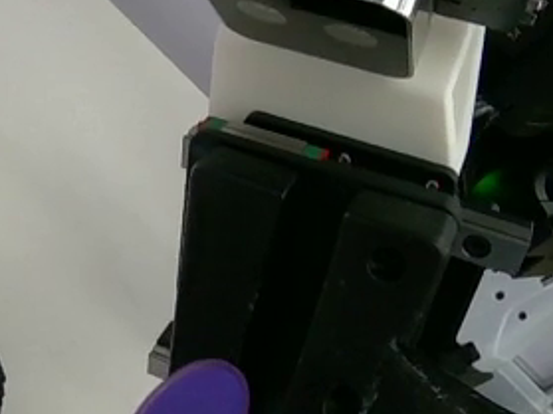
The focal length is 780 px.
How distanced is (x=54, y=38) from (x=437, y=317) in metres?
0.57

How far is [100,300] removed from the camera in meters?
0.53

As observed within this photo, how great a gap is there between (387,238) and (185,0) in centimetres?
70.8

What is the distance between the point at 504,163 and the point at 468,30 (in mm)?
125

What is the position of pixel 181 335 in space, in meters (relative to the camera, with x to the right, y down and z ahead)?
(-0.022, 0.029, 0.173)

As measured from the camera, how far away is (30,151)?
575 mm

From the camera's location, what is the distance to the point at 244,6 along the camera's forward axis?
14.9 cm

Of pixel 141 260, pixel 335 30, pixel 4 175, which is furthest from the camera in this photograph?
pixel 141 260

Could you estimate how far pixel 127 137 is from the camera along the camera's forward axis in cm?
66.4

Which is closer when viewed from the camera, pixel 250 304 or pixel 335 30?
pixel 335 30

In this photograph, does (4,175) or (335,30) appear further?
(4,175)

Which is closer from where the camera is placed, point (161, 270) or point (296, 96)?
point (296, 96)

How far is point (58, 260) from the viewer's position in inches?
20.85

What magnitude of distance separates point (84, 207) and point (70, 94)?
12.1cm

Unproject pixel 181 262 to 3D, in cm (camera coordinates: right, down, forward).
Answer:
(-2.1, 1.2, 17.1)

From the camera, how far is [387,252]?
0.16 meters

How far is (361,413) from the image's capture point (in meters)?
0.16

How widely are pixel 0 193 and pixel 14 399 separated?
15.7 centimetres

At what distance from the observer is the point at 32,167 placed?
56.5 cm

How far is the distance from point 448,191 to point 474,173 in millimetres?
109

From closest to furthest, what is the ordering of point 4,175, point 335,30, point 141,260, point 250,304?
point 335,30 < point 250,304 < point 4,175 < point 141,260

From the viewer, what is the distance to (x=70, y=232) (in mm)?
553

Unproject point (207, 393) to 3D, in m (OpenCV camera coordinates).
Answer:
(-0.011, 0.029, 0.117)
